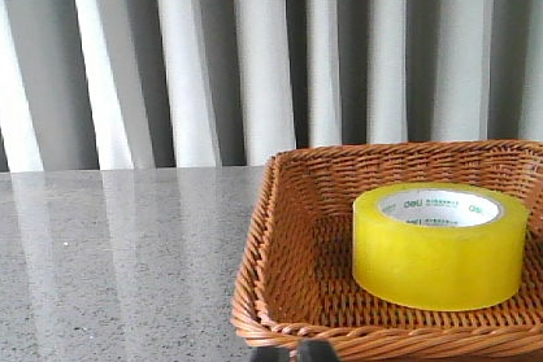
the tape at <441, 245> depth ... 37.5 centimetres.
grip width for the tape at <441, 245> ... 10.8 centimetres.
